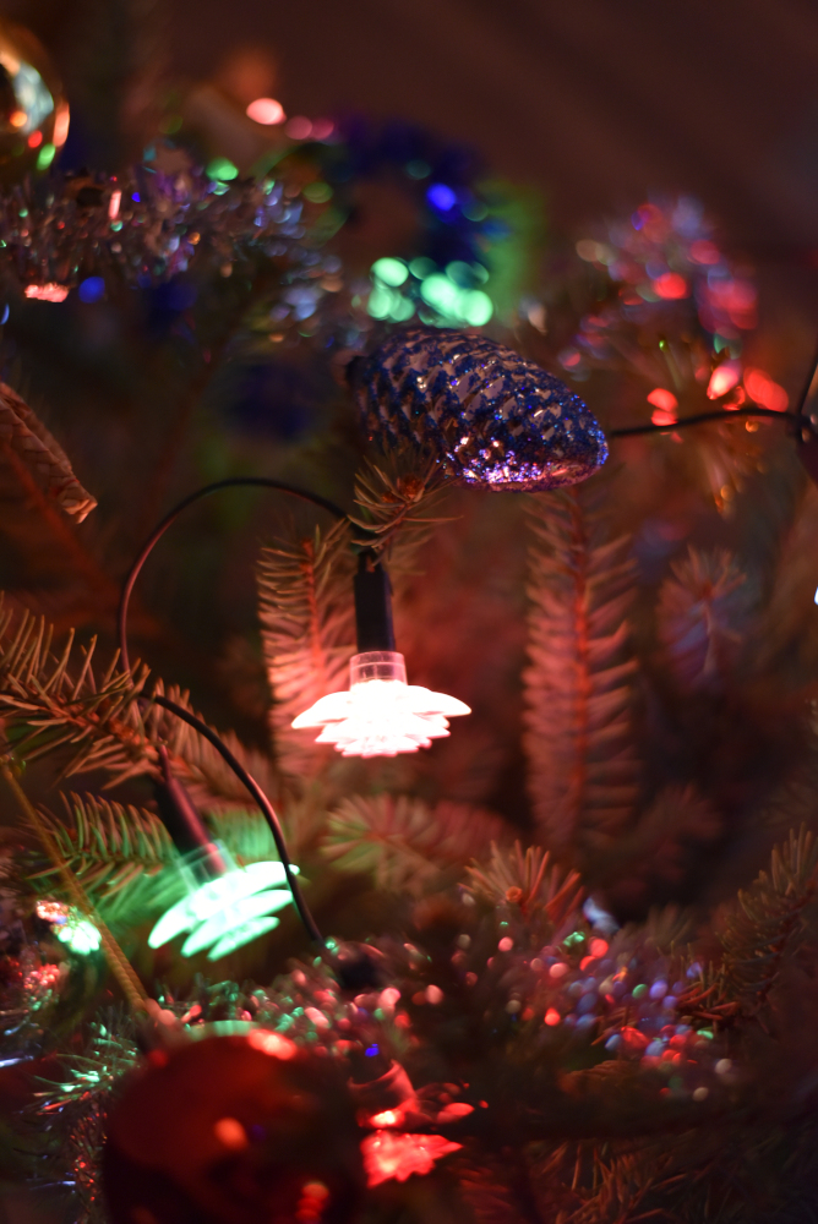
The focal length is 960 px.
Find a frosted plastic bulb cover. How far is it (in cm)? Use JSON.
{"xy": [381, 710], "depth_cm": 22.2}
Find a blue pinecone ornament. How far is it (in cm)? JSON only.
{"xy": [478, 410], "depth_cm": 21.4}
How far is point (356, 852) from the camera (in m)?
0.265
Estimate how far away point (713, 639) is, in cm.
28.9
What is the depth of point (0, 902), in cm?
20.8
